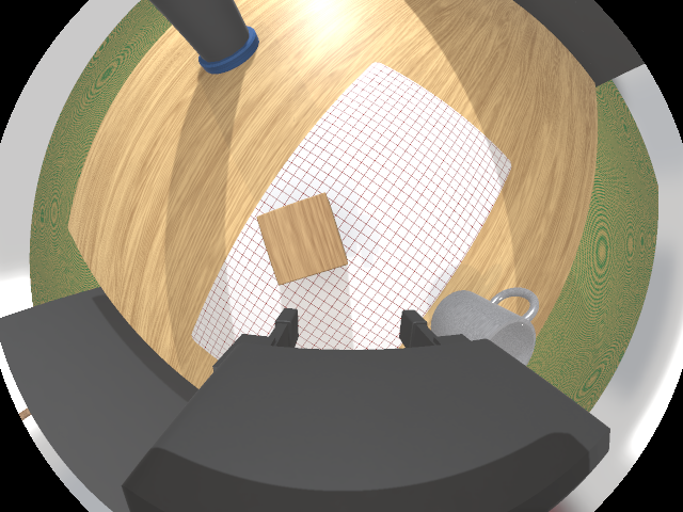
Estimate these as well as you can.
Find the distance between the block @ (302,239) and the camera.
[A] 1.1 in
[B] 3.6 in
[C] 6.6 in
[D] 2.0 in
C
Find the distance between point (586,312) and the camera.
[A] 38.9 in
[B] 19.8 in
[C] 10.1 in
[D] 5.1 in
A
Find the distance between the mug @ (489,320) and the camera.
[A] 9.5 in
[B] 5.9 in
B
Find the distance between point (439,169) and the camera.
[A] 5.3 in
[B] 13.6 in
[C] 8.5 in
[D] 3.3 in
C
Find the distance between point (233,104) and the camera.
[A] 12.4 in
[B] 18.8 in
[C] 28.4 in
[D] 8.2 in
D
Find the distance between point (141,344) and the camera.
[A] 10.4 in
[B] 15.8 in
B
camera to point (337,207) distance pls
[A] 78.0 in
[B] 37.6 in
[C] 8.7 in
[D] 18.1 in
C
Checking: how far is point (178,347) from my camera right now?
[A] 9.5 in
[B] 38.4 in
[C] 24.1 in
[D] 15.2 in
A
